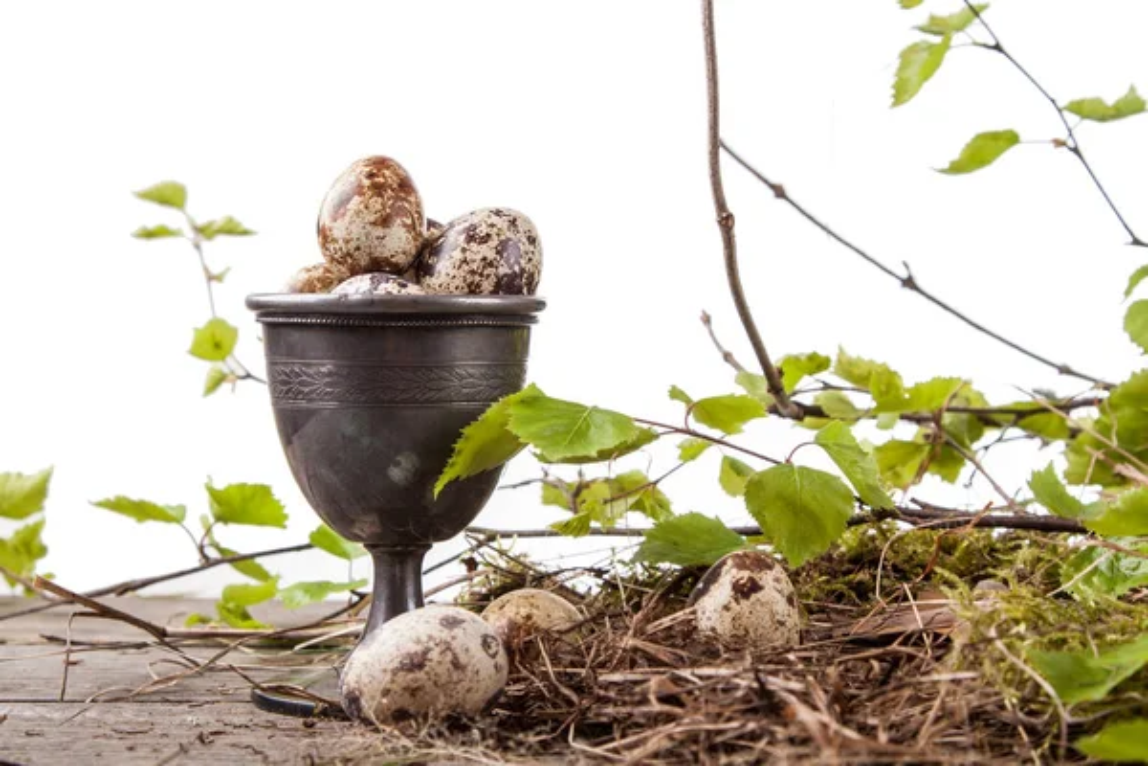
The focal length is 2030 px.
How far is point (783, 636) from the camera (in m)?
0.406
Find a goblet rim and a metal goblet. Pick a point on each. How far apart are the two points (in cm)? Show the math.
Goblet rim: at (393, 305), depth ≈ 41.1 cm
Metal goblet: at (389, 418), depth ≈ 42.2 cm
Difference across the image ≈ 2.3 cm
Depth difference = 42.2 − 41.1 = 1.1 cm
Total distance = √(difference across the image² + depth difference²) = √(2.3² + 1.1²) = 2.5 cm
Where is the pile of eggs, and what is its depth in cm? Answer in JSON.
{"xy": [414, 242], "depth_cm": 43.3}
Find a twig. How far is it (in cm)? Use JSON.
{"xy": [909, 276], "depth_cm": 49.0}
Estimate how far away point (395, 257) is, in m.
0.431
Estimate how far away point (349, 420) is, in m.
0.422
